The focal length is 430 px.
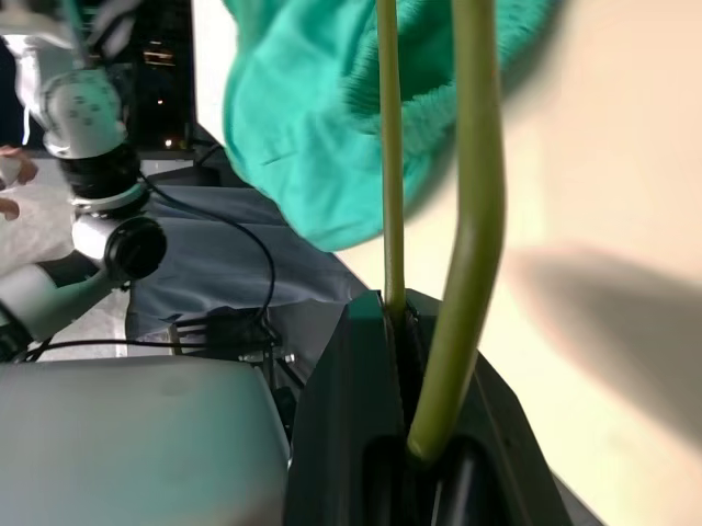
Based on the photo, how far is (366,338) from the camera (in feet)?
0.238

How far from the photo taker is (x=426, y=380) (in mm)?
58

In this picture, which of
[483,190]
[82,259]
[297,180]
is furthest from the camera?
[82,259]

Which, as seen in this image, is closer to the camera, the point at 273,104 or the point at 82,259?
the point at 273,104

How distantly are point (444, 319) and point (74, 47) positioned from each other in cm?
37.2

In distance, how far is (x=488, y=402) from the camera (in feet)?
0.210

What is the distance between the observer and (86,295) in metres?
0.381

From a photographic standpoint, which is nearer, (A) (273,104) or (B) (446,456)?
(B) (446,456)

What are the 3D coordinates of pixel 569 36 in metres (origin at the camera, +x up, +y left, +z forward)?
(0.076, -0.075, 0.143)

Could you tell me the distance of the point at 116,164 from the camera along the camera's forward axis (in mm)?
365

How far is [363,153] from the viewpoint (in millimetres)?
223

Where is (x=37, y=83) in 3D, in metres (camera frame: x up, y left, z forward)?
(0.130, 0.224, 0.310)

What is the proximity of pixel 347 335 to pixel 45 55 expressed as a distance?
0.359 metres

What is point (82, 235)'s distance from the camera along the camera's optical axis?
38.0cm

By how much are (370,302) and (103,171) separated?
35.7 cm

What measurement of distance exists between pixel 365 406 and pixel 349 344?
0.54 inches

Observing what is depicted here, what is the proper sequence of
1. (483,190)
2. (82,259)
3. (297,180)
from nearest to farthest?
(483,190) → (297,180) → (82,259)

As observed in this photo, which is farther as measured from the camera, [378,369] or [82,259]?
[82,259]

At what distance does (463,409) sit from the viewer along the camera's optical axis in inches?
2.42

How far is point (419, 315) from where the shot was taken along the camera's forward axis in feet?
0.255

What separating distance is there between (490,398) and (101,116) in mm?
379

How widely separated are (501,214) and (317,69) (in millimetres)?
220

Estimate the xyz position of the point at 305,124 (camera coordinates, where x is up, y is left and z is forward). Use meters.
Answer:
(0.078, 0.023, 0.242)
